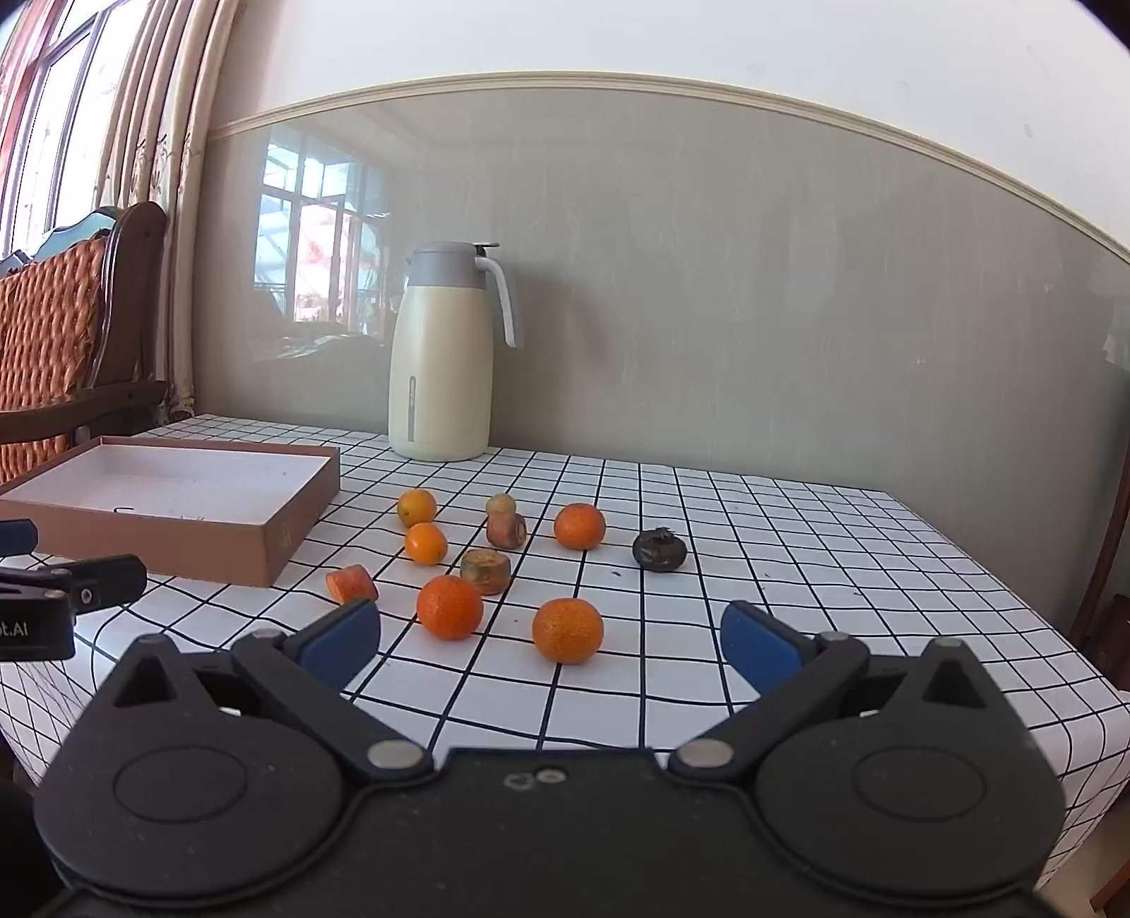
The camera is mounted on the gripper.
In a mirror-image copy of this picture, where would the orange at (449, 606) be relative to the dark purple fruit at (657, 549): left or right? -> right
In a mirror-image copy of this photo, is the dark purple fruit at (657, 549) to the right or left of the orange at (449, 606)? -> left
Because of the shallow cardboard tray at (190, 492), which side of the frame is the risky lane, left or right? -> left
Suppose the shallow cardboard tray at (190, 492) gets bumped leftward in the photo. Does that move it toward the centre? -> no
